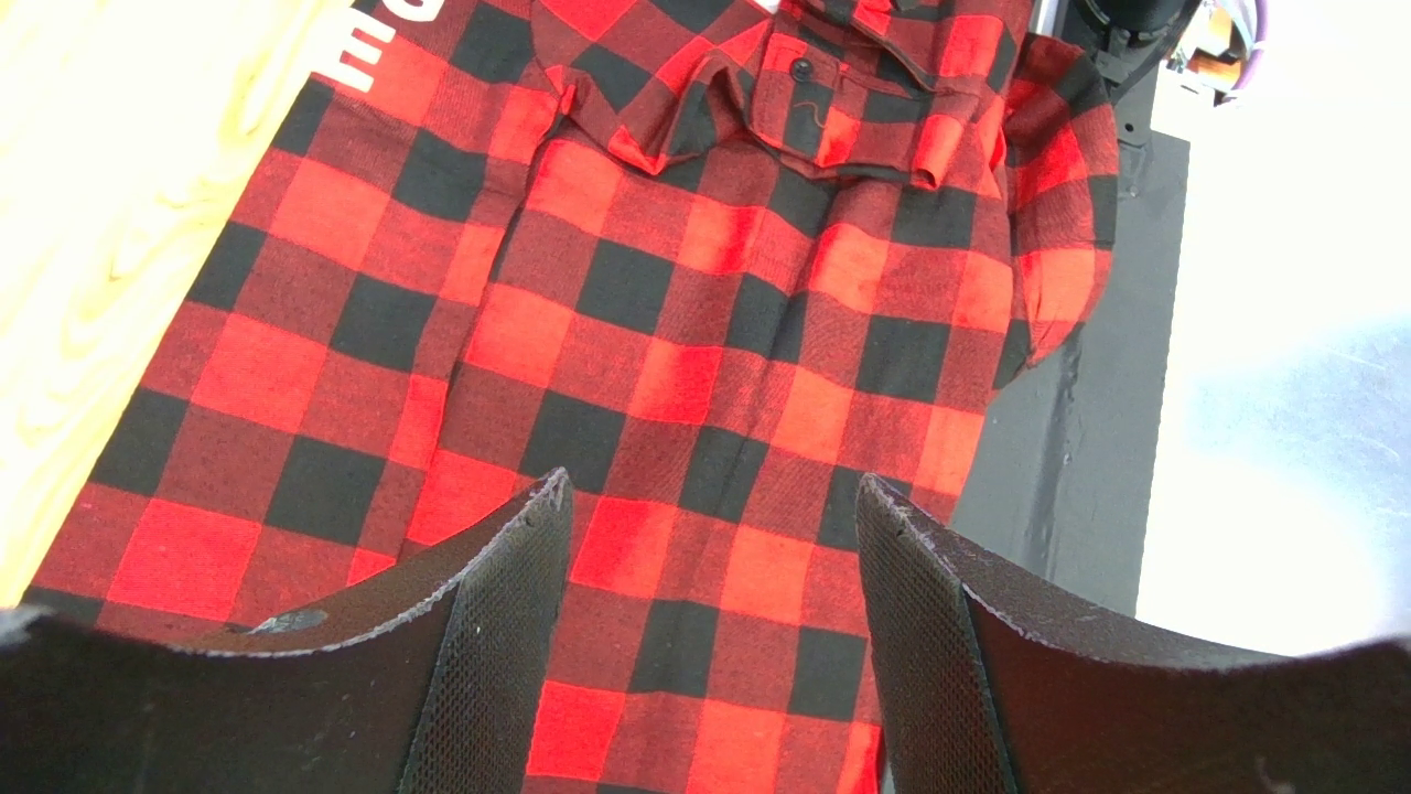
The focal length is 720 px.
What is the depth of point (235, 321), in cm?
29.9
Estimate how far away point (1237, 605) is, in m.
0.384
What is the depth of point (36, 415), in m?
0.297
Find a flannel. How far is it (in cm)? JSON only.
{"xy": [668, 246], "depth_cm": 36.6}
